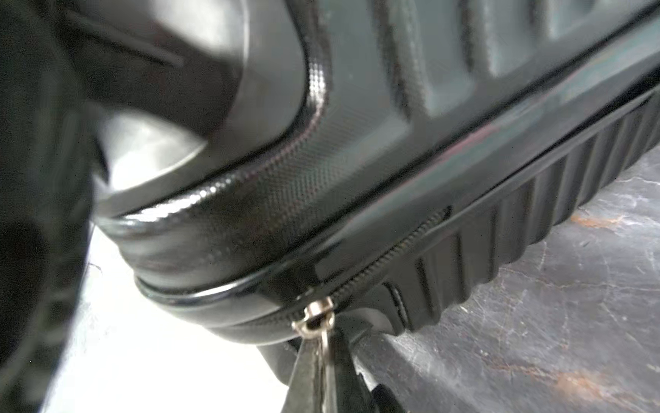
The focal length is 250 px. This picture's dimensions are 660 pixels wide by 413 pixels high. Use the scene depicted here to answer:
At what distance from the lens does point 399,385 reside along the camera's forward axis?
150 mm

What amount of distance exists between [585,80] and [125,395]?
1.154 ft

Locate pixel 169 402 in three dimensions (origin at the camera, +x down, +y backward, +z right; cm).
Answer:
(14.7, -20.0, -12.9)

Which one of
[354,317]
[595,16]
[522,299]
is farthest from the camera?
[522,299]

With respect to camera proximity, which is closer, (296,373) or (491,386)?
(296,373)

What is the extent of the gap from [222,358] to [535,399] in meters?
0.21

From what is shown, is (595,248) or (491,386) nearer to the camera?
(491,386)

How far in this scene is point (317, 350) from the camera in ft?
0.27

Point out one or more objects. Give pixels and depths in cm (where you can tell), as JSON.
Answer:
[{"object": "zipper", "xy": [390, 254]}, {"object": "silver slider", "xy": [314, 321], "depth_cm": 8.7}]

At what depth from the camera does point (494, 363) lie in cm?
14.1

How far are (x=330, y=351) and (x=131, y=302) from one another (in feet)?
1.14

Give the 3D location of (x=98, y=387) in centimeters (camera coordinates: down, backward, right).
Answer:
(16.2, -23.8, -22.3)

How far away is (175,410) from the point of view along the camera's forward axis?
19.4 centimetres

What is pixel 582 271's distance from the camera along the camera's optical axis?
0.15 meters

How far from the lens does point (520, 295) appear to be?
158 millimetres

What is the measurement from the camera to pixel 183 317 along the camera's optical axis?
0.08 m

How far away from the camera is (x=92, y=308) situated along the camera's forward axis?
0.34 metres

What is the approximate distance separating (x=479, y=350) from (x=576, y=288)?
0.07 meters
